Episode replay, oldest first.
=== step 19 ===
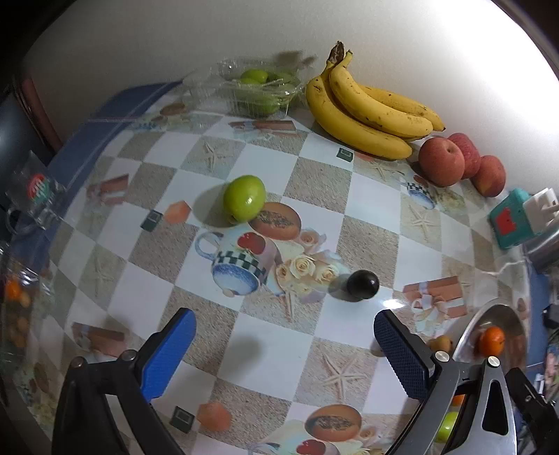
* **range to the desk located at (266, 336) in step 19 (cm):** 16.9
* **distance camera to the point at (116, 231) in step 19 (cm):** 19.5
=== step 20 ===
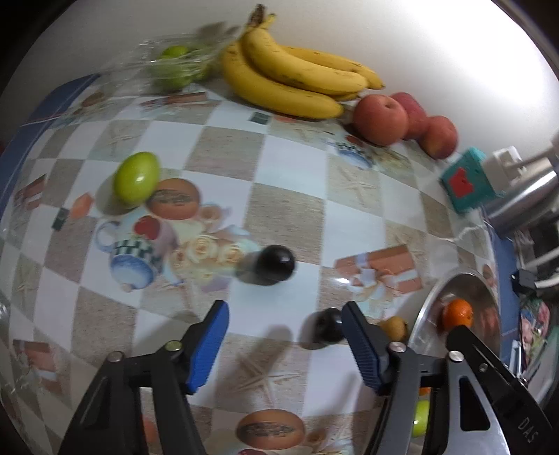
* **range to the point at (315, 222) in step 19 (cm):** 21.2
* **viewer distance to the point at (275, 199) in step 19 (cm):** 21.9
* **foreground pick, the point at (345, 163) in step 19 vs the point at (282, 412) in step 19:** point at (282, 412) in step 19
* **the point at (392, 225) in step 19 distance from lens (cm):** 21.5
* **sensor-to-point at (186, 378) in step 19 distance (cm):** 14.7
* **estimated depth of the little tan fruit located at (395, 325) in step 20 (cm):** 14.7
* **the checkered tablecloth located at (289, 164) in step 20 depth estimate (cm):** 19.5
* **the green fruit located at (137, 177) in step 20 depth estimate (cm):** 12.7
